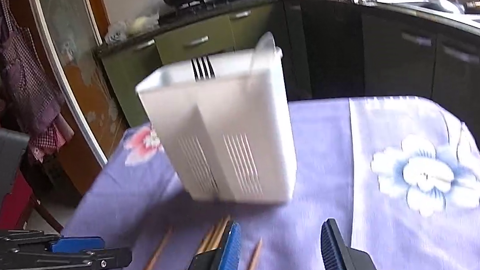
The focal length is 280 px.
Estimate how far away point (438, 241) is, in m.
0.233
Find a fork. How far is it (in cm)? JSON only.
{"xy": [201, 67], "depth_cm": 27.9}
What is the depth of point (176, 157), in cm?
29.8
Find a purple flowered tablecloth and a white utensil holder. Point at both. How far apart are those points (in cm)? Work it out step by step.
Purple flowered tablecloth: pixel (415, 248), depth ≈ 23.4 cm
White utensil holder: pixel (225, 132), depth ≈ 25.7 cm
Gap in the image plane ≈ 21.3 cm
Depth gap = 25.7 − 23.4 = 2.3 cm
Distance = √(gap in the image plane² + depth gap²) = √(21.3² + 2.3²) = 21.4 cm
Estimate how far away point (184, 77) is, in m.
0.289
